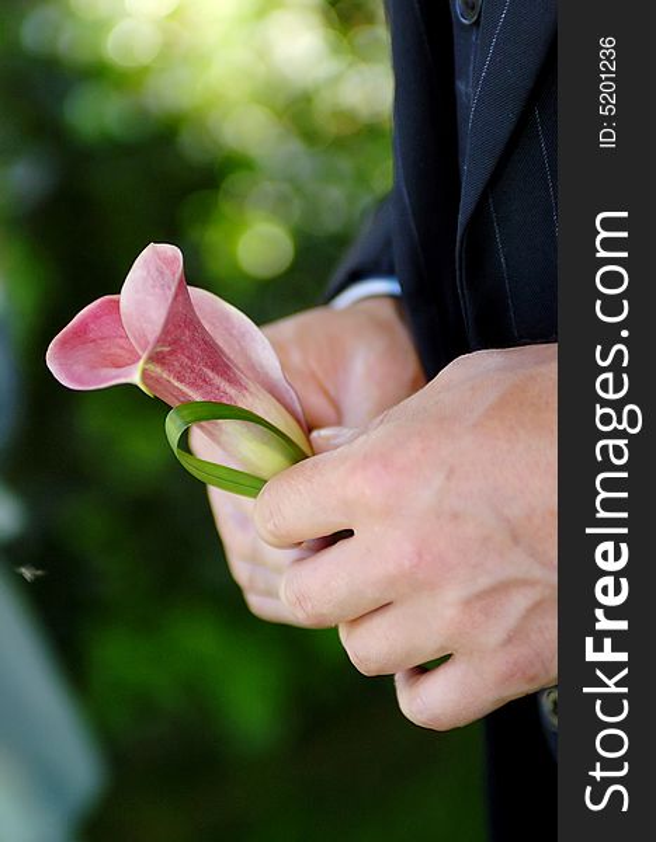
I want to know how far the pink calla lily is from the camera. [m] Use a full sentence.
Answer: Relative to the camera, the pink calla lily sits at a depth of 0.505 meters.
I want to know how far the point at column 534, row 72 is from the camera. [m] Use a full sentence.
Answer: Relative to the camera, the point at column 534, row 72 sits at a depth of 0.516 meters.
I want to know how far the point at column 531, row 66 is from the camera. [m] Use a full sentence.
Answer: Relative to the camera, the point at column 531, row 66 sits at a depth of 0.516 meters.
